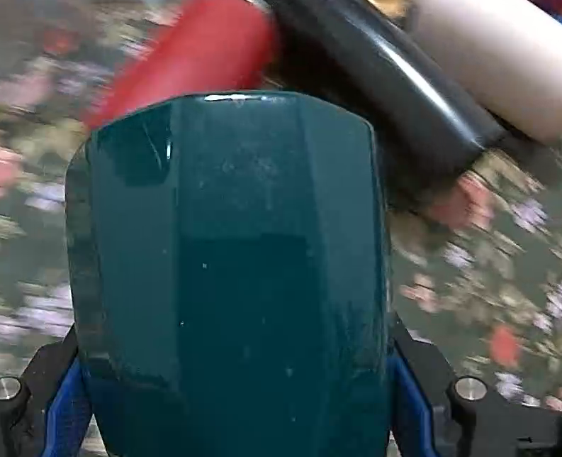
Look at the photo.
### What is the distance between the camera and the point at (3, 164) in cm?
19.4 cm

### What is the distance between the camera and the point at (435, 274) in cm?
21.0 cm

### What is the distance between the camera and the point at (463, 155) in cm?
17.9 cm

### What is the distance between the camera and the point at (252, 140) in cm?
7.1 cm

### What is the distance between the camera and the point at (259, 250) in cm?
7.0 cm

